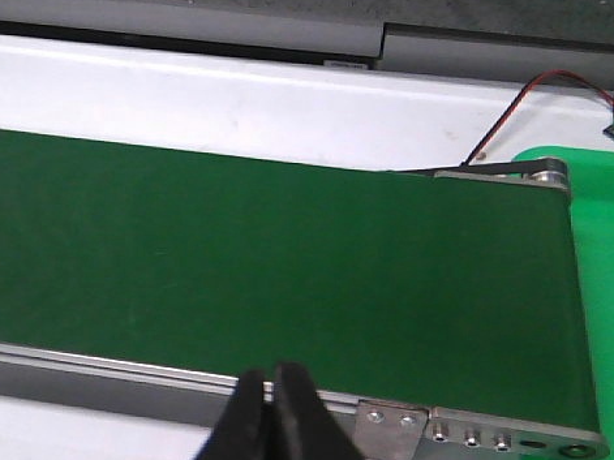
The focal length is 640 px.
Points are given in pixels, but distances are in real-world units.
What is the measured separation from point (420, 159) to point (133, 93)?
243 millimetres

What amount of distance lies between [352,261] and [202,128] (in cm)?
21.8

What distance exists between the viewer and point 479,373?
314 mm

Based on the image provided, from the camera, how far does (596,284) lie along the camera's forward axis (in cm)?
43.0

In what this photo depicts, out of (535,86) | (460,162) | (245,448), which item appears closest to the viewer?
(245,448)

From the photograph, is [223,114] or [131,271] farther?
[223,114]

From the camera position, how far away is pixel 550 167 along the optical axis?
1.305ft

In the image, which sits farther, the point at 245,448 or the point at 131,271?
the point at 131,271

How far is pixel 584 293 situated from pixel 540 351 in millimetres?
121

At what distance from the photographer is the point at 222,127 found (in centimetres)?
51.4

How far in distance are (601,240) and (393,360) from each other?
215 millimetres

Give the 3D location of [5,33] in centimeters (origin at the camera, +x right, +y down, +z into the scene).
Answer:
(-27.7, -18.1, 58.2)

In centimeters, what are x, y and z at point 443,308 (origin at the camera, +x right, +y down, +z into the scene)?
(7.0, 4.0, 33.7)

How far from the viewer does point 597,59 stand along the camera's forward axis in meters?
0.529

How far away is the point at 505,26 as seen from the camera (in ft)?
1.635

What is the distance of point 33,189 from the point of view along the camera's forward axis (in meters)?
0.375

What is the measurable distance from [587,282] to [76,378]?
1.052 ft

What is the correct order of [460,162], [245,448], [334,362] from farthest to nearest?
[460,162], [334,362], [245,448]

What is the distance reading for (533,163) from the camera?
1.320 ft

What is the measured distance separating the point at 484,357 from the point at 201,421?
0.513 ft

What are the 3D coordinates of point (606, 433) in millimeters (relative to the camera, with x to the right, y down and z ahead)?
(165, 113, 368)

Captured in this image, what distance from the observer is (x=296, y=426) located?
8.9cm

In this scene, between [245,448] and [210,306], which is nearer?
[245,448]
